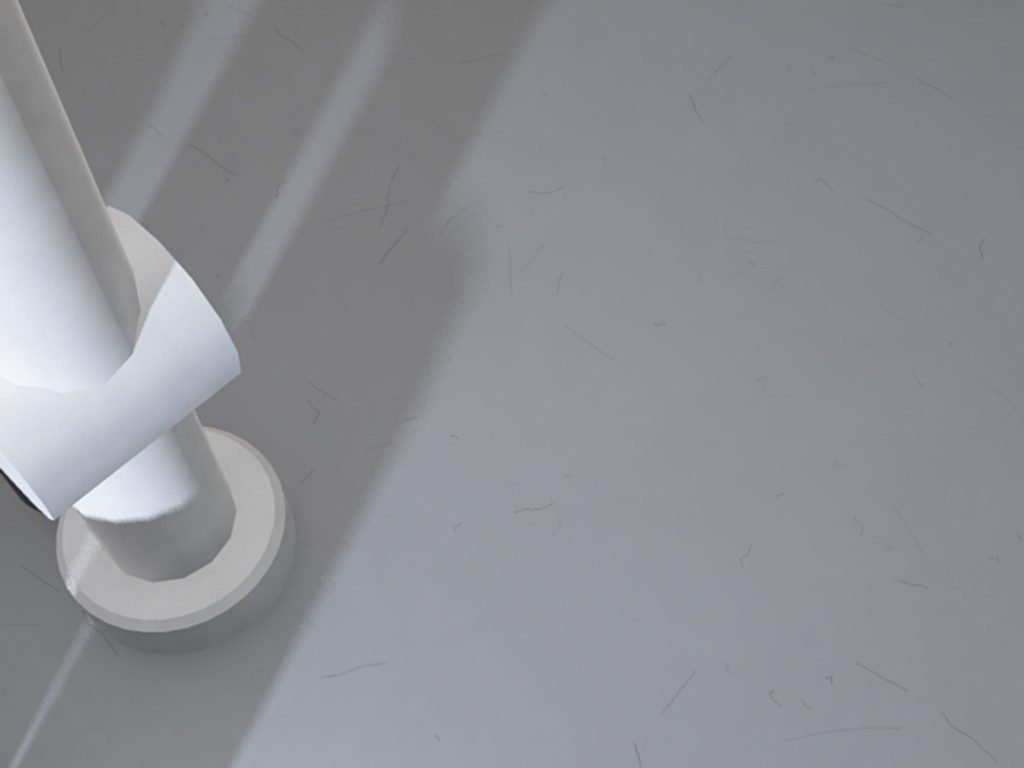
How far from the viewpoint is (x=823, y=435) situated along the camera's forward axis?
62.5 cm

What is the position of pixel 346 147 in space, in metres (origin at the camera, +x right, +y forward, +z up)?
(-0.095, 0.735, 0.135)

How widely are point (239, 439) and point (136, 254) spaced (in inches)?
6.69

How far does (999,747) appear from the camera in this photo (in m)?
0.541

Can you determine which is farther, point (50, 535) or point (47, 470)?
point (50, 535)

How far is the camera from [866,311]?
663 mm

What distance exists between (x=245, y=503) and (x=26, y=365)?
17.9 cm

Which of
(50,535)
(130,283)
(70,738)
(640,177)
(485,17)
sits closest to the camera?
(130,283)

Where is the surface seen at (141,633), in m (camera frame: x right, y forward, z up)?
(-0.158, 0.550, -0.107)

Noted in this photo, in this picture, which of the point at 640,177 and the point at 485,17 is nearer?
the point at 640,177

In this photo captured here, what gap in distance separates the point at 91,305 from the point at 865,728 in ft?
1.182

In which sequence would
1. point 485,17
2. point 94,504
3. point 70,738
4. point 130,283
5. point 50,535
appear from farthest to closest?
point 485,17
point 50,535
point 70,738
point 94,504
point 130,283

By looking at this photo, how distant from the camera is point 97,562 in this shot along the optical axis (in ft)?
1.842

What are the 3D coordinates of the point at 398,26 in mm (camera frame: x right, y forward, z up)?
(-69, 787, 219)

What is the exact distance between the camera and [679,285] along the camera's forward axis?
26.60 inches

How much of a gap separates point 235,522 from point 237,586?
3.1 cm

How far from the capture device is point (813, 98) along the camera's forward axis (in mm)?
744

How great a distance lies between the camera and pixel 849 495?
23.89 inches

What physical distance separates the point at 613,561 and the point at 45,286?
302 mm

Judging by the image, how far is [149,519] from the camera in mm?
508

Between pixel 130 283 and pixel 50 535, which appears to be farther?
pixel 50 535

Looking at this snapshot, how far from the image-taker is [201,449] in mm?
517

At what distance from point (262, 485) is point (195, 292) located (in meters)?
0.155
